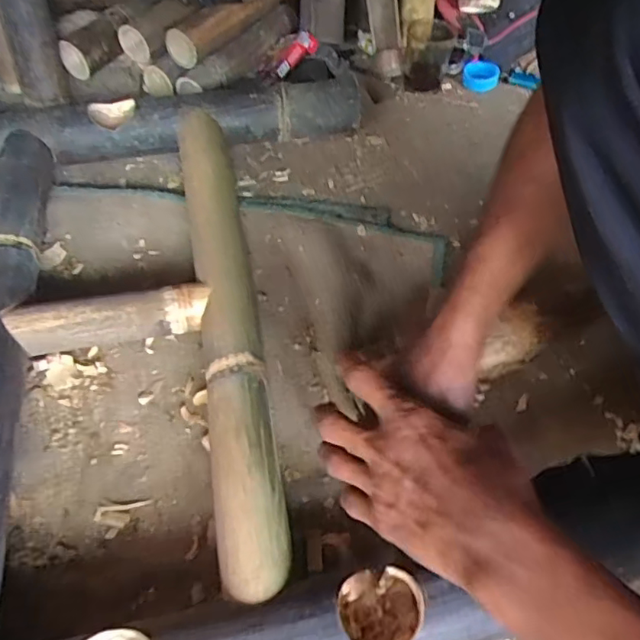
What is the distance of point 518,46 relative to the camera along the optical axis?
873 millimetres

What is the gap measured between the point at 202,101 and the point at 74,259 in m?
0.260

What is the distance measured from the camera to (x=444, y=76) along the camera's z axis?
0.865 m

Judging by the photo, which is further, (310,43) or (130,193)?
(310,43)

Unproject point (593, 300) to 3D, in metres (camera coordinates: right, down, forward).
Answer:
(0.289, -0.021, 0.589)

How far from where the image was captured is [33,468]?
20.59 inches

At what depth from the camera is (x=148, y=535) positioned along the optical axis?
1.601ft

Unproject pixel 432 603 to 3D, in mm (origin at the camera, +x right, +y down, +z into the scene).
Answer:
(81, 204, 401)

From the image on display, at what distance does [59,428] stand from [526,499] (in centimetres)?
44.4

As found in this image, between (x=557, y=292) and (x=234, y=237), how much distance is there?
1.200 ft

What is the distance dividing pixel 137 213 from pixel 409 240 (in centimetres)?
33.7

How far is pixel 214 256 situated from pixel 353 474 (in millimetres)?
356

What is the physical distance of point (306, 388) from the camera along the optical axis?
22.59 inches

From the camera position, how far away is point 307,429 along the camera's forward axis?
1.773 ft

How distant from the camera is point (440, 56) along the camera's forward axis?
0.847 m

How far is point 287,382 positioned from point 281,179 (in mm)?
315

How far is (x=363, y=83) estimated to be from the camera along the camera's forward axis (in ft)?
2.808

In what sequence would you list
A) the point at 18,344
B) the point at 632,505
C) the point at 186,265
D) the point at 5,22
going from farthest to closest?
the point at 5,22, the point at 186,265, the point at 18,344, the point at 632,505

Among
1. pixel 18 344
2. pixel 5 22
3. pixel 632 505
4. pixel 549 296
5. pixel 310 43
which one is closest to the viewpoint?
pixel 632 505

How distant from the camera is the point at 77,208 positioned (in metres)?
0.695

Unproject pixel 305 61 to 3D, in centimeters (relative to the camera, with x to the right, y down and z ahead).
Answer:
(-2.3, -40.3, 87.0)

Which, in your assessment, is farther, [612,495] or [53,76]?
[53,76]

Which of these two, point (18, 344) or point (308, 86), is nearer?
point (18, 344)
